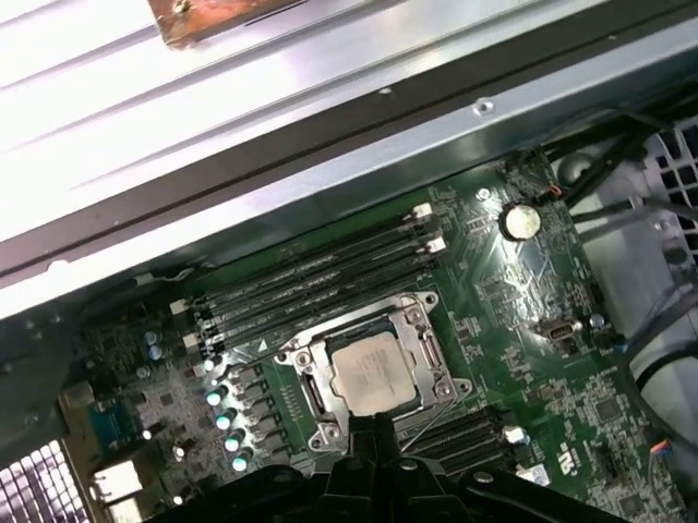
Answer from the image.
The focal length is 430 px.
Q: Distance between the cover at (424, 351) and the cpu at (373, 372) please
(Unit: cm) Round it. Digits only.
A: 3
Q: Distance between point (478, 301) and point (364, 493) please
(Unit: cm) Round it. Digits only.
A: 18
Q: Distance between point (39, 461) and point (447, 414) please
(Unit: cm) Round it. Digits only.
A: 21
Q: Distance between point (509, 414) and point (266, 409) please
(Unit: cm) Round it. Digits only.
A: 14
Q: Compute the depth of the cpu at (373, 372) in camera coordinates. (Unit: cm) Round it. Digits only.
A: 25
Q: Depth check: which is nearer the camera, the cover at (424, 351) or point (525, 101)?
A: point (525, 101)
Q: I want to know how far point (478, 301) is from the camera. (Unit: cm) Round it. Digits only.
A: 26
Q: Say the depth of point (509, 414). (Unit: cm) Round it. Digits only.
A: 24
